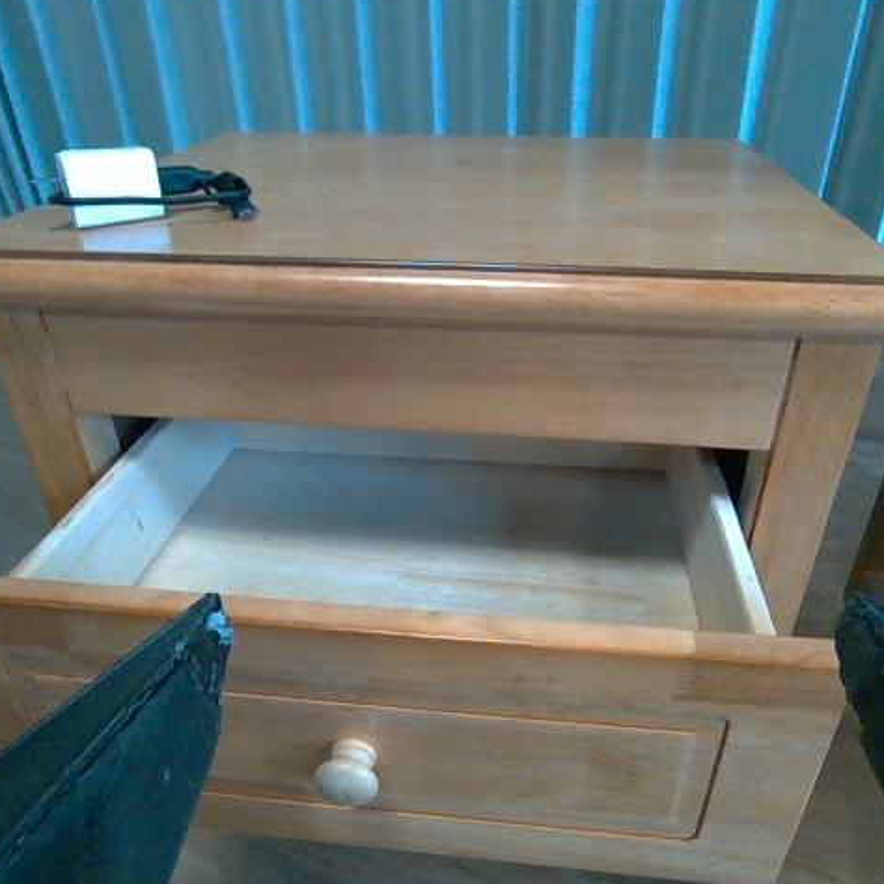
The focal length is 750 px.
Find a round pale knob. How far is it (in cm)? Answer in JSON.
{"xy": [347, 780], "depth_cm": 28.7}
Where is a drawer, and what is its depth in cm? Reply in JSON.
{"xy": [476, 640], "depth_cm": 26.3}
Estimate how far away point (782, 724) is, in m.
0.270
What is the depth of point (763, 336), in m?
0.330
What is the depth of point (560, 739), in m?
0.287
